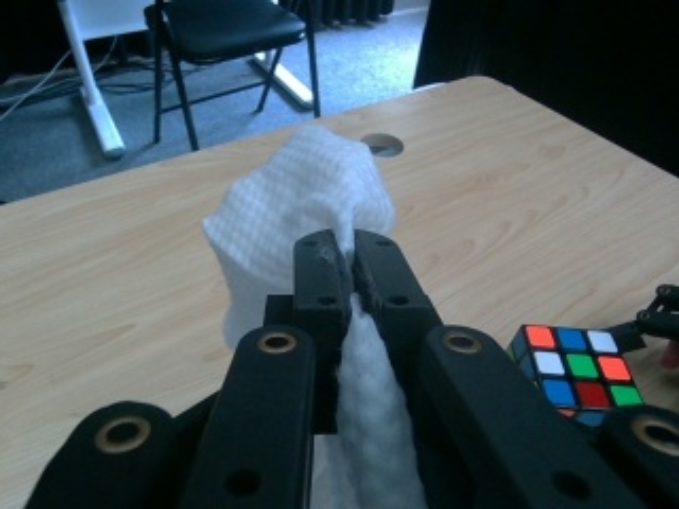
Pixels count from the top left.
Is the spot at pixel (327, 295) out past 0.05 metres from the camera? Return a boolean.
True
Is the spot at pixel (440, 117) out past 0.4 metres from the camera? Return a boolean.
True
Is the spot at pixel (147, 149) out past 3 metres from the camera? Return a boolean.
False
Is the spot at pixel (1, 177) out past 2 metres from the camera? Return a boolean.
False
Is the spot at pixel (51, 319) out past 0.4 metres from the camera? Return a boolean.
False
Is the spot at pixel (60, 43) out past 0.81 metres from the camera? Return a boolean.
True
